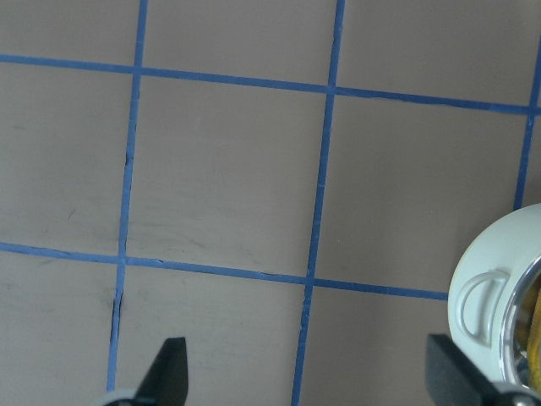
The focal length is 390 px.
What's the camera's distance to the surface at (347, 183), in inches? A rough figure will do. Number only.
Answer:
19
How much distance lies between the surface at (347, 183) and the surface at (144, 147), point to point, in inches? A rough figure will do. Number only.
Answer:
10
camera to the surface at (370, 205) distance pls
Measure in inches. A rough figure will do. Number only.
Answer:
19
If I drew a straight line from the surface at (30, 230) to the surface at (370, 205), how long would it be, in inches? A rough figure will do. Number only.
Answer:
17
What's the range from the camera to the surface at (498, 54), in inches? A rough figure will do. Number only.
Answer:
18
Estimate the distance from the camera to the surface at (116, 87). Measure in inches. A rough figure will do. Number only.
Answer:
19
Estimate depth: the surface at (271, 289). Measure in inches. A rough figure will do. Number only.
Answer:
19
Could you estimate how far the surface at (30, 230) is from the camera, in inches? A rough figure will do. Number only.
Answer:
19
